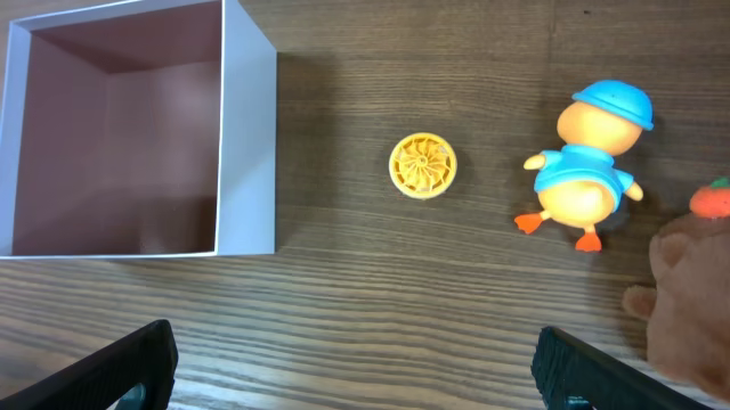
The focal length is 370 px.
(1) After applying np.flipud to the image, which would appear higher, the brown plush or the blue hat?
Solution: the brown plush
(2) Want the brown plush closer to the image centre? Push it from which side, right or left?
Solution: right
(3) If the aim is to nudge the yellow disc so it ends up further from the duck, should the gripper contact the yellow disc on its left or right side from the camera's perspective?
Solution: right
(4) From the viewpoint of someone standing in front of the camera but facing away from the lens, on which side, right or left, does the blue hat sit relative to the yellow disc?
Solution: right
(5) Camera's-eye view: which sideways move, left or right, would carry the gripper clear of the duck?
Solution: left
